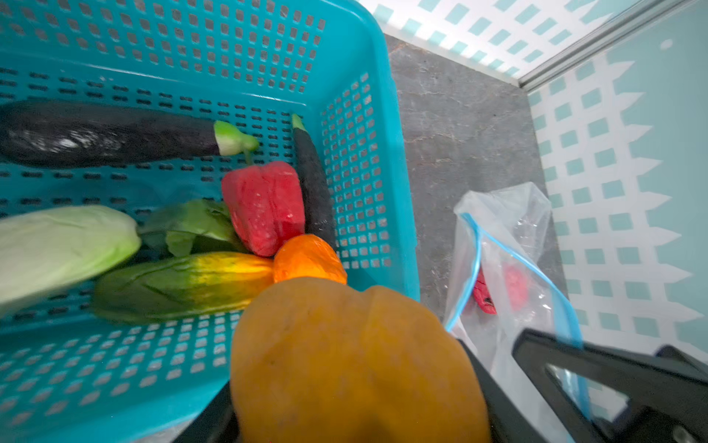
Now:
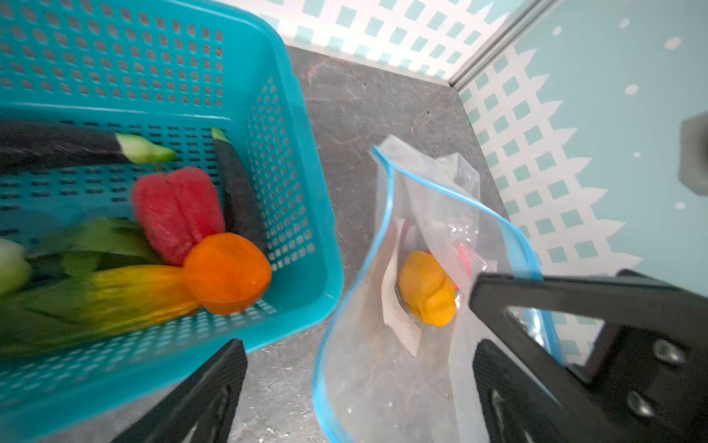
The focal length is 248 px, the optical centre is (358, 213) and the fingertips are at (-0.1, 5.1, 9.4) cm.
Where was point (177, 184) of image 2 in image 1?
[270, 180]
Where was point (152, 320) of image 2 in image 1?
[239, 307]
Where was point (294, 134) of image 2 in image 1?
[386, 143]
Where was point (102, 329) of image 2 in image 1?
[200, 310]
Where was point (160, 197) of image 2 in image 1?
[254, 191]
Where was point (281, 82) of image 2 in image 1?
[379, 83]
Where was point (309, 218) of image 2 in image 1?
[391, 233]
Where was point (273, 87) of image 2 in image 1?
[366, 85]
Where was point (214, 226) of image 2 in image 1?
[297, 224]
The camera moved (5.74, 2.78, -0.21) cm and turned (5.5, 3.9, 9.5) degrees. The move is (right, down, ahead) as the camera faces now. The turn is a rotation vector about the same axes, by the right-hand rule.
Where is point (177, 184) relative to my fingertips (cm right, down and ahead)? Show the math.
Same point in image 1: (270, 180)
Lens distortion: small
Without the rotation = (270, 180) rotated by (-5.5, -3.9, -9.5) degrees = (249, 220)
Parallax in x = 249 - 177 = 72 px
Pixels from centre = 249 - 358 = -109 px
Depth = (focal length · move right - pixels from centre · move ahead) / parallax = (248 · 5.74 - (-109) · (-0.21)) / 72 = (1423.52 - 22.89) / 72 = 1400.63 / 72 = 19.5 cm
Right of the camera ≈ -14.3 cm
Down from the camera ≈ -2.1 cm
Offset = (right, down, depth) - fingertips = (-14.3, -2.1, 19.5) - (-0.1, 5.1, 9.4) = (-14.2, -7.2, 10.1) cm
If I closed now, would that point be between the fingertips? no
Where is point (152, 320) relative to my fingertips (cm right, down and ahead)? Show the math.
Same point in image 1: (239, 307)
Lens distortion: small
Without the rotation = (239, 307) rotated by (-5.5, -3.9, -9.5) degrees = (232, 361)
Parallax in x = 232 - 152 = 80 px
Pixels from centre = 232 - 358 = -126 px
Depth = (focal length · move right - pixels from centre · move ahead) / parallax = (248 · 5.74 - (-126) · (-0.21)) / 80 = (1423.52 - 26.46) / 80 = 1397.06 / 80 = 17.5 cm
Right of the camera ≈ -14.7 cm
Down from the camera ≈ 7.0 cm
Offset = (right, down, depth) - fingertips = (-14.7, 7.0, 17.5) - (-0.1, 5.1, 9.4) = (-14.6, 1.9, 8.1) cm
If I closed now, would that point be between the fingertips? no
